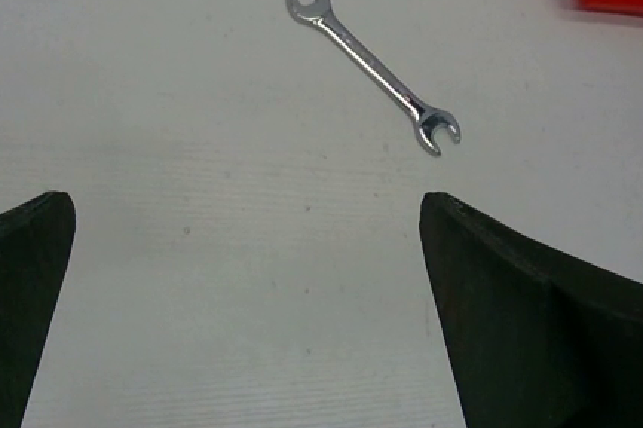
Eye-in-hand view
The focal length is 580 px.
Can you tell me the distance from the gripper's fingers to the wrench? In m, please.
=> 0.322 meters
